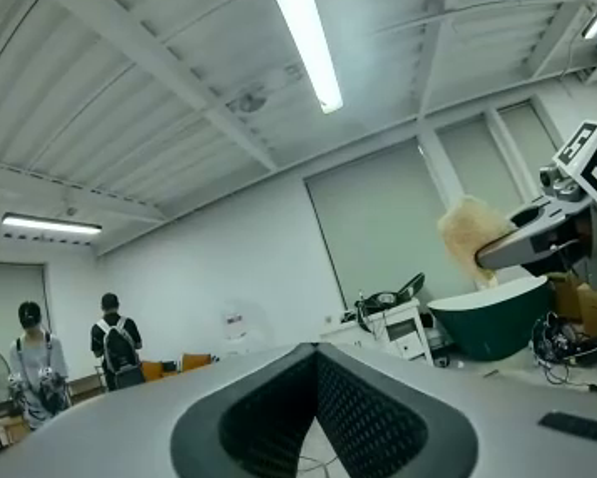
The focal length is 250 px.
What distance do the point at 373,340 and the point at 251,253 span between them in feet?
6.255

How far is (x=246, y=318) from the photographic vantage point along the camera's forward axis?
10.689 ft

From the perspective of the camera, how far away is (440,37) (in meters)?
1.544

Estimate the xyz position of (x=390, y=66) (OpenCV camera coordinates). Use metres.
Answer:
(0.892, -1.688, 2.040)

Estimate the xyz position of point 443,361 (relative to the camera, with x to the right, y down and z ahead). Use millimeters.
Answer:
(1492, 1311, 2280)

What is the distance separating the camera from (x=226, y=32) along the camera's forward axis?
4.408 ft

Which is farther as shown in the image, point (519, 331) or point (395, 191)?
point (395, 191)

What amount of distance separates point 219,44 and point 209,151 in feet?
4.579

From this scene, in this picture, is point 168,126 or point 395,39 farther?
point 168,126

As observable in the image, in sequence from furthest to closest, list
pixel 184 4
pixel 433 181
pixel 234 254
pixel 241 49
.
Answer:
pixel 234 254 > pixel 433 181 > pixel 241 49 > pixel 184 4

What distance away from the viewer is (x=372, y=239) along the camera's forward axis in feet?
10.180

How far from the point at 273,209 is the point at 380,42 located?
235.6 cm

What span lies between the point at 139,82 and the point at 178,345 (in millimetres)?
3547

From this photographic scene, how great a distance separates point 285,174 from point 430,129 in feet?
6.768

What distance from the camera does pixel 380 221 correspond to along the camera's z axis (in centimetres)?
310.0

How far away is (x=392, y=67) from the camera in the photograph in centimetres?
206.6

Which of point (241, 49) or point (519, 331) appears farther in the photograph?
point (519, 331)

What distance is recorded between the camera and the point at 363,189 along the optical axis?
3.196 meters

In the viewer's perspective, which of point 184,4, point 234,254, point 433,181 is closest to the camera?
point 184,4

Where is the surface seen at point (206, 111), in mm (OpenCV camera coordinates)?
(-734, -995, 1779)

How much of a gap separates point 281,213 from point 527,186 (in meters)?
3.254

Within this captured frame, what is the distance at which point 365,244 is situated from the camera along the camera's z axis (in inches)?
122.67

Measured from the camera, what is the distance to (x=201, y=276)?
11.752ft
